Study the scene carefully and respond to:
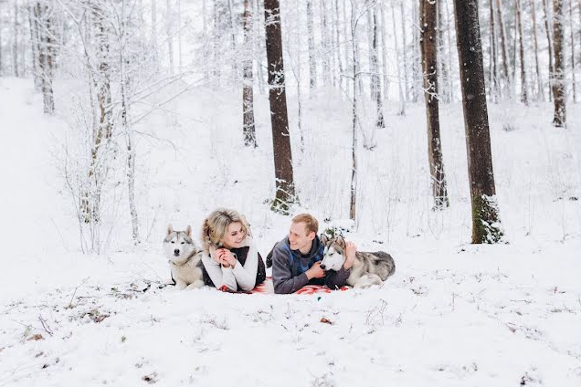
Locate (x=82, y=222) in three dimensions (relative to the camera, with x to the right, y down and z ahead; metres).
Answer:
(-3.49, 0.46, 7.03)

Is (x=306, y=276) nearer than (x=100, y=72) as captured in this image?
Yes

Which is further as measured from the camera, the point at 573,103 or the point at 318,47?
the point at 573,103

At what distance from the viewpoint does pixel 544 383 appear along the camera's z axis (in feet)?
6.82

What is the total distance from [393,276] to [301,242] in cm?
121

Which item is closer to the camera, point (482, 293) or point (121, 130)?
point (482, 293)

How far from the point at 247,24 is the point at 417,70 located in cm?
546

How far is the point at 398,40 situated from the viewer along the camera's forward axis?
2038 centimetres

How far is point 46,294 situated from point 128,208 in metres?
4.23

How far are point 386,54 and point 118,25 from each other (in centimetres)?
558

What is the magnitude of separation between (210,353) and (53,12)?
10.3m

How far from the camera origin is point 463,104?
5.57 meters

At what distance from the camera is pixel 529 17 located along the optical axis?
20915 mm

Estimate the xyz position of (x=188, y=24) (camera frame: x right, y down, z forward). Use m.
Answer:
(-2.00, -3.34, 7.89)

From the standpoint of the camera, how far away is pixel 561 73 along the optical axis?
12.0 m

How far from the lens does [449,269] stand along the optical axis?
481cm

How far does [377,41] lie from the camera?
13021mm

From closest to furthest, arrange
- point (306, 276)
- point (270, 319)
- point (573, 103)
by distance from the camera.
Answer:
point (270, 319), point (306, 276), point (573, 103)

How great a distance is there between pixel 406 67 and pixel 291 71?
3475 mm

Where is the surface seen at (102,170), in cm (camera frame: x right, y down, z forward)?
(-323, -42, 713)

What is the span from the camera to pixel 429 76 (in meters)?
8.60

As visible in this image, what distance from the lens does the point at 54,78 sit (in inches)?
579

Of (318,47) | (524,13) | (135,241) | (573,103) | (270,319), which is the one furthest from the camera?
(524,13)
